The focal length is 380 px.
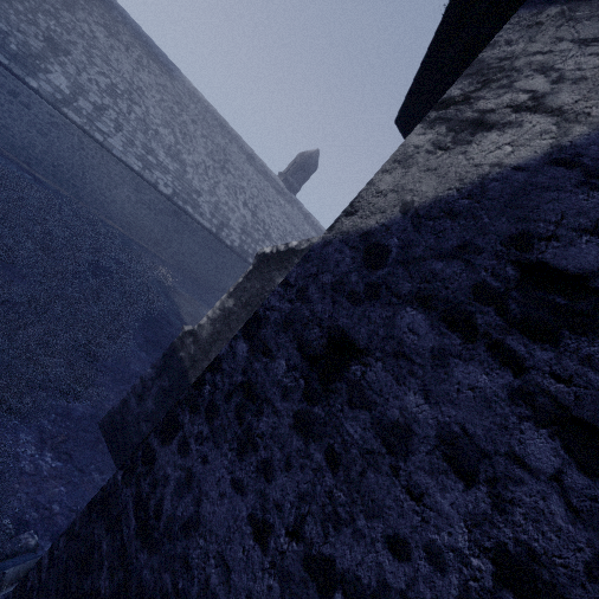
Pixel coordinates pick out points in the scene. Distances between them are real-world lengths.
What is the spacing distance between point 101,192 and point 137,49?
9174 mm

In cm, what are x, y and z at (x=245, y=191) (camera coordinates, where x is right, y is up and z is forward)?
(-370, 755, 2584)

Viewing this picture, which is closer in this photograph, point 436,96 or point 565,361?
point 565,361

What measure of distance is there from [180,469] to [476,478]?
177 cm

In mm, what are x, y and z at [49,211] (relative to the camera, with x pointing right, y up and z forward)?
(-8249, 2947, 12487)

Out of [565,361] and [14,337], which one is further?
[14,337]

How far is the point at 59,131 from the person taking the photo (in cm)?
1690

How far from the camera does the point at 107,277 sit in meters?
12.0

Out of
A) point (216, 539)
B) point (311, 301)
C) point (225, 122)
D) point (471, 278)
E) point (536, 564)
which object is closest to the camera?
point (536, 564)

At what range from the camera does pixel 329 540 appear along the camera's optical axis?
1668mm

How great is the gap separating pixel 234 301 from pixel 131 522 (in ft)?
13.2

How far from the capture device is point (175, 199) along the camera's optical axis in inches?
806

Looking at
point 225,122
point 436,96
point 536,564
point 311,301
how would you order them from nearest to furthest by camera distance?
point 536,564, point 311,301, point 436,96, point 225,122

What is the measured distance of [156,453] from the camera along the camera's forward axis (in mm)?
2673

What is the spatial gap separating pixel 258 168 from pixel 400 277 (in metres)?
28.0

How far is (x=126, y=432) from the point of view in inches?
249

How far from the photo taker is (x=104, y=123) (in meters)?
18.0

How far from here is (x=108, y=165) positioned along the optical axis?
1835 cm

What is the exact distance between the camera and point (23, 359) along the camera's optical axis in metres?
6.18

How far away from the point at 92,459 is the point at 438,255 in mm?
6121

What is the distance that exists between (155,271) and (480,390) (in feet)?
53.7

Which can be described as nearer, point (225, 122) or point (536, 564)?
point (536, 564)

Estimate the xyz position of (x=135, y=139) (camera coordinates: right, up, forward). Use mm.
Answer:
(-8456, 8339, 19262)
